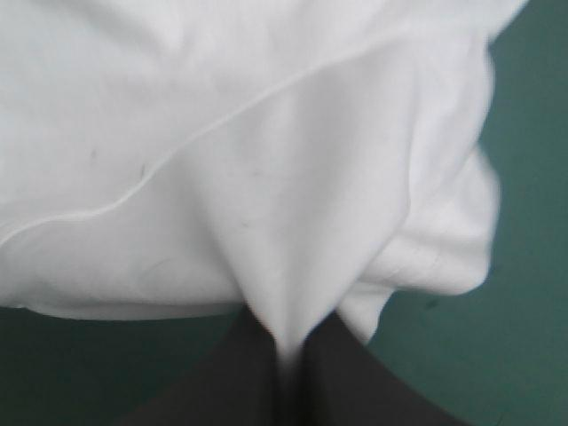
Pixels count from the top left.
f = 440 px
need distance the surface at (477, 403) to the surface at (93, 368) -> ~7.2 in
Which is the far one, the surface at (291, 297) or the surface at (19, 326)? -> The surface at (19, 326)
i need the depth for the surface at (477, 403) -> ~8.1 in
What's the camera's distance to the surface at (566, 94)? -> ~8.1 in
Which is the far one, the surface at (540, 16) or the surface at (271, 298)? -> The surface at (540, 16)
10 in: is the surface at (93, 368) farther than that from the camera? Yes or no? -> No
